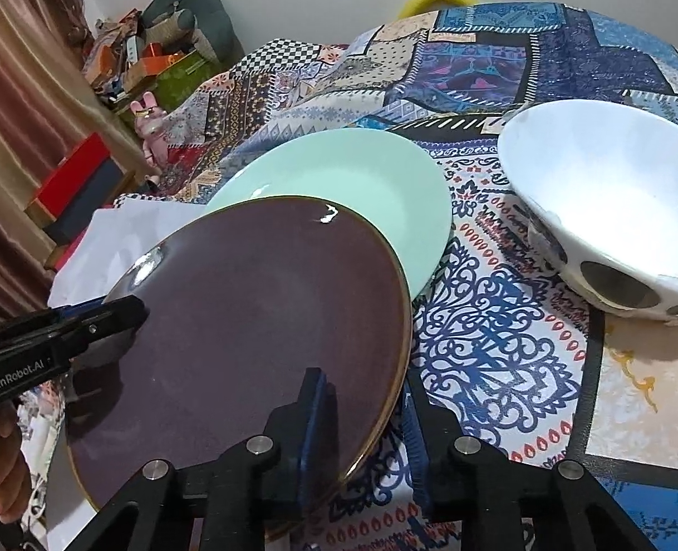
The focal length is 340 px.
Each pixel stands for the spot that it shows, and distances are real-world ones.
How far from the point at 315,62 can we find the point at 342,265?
73.6cm

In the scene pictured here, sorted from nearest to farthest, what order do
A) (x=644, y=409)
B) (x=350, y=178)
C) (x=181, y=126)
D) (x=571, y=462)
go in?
(x=571, y=462) < (x=644, y=409) < (x=350, y=178) < (x=181, y=126)

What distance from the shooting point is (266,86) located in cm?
73.6

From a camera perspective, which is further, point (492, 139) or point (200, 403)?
point (492, 139)

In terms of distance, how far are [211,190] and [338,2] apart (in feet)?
3.579

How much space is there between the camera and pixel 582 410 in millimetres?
93

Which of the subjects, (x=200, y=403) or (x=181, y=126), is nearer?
(x=200, y=403)

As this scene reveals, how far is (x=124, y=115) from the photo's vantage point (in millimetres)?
1225

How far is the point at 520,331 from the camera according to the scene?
122mm

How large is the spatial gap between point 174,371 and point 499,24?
695mm

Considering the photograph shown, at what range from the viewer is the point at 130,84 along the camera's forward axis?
3.502 ft

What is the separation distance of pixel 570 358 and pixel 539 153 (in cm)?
10.1

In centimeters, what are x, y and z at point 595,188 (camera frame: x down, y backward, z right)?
(-5.1, -14.8, 14.1)

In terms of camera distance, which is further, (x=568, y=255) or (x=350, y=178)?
(x=350, y=178)

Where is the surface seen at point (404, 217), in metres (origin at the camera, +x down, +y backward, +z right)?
(-0.034, -0.197, 0.038)

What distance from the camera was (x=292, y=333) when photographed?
0.152m

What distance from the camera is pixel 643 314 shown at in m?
0.092

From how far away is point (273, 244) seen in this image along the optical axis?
0.183 m

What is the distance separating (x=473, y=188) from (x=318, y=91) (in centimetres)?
41.0

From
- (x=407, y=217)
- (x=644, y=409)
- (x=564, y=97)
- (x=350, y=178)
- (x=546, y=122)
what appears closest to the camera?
(x=644, y=409)

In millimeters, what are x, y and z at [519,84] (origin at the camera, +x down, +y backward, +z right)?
(-271, -377, 244)

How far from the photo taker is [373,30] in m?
0.623

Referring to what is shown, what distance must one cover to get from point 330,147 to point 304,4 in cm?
137.0
